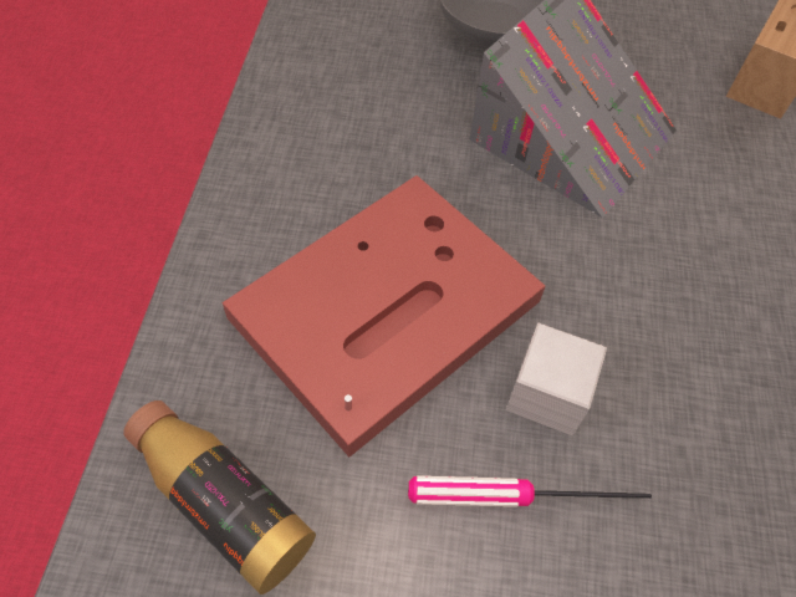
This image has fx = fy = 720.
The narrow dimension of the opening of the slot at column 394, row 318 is 2 centimeters.
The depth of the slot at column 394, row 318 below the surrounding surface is 1 centimeter.
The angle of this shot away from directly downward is 32°.
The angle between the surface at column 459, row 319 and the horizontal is 0°.
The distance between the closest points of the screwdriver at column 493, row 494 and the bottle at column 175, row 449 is 6 centimeters.
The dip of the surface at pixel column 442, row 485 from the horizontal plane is 6°.
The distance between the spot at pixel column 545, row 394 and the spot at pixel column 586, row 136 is 24 centimeters.
